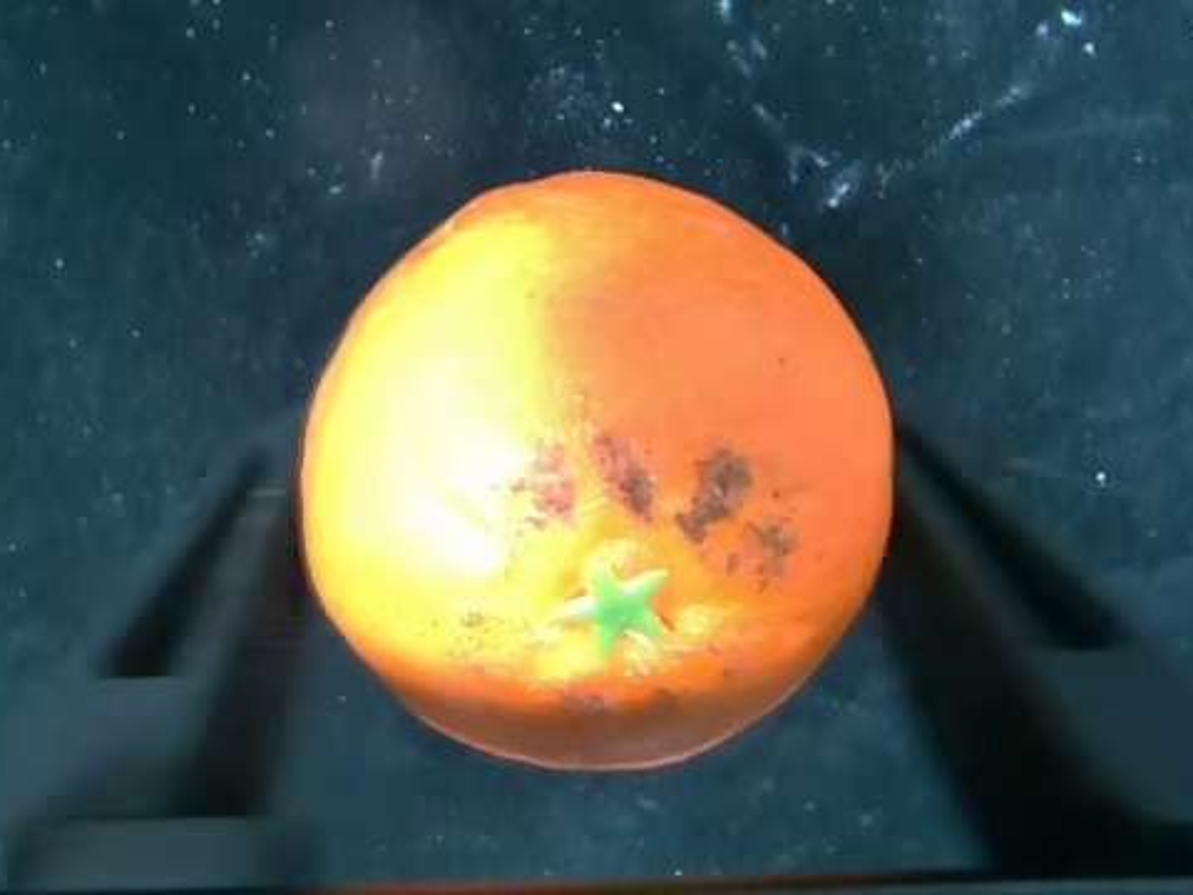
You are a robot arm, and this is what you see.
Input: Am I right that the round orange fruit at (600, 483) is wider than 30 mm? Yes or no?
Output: yes
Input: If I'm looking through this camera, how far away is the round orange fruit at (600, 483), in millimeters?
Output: 68 mm
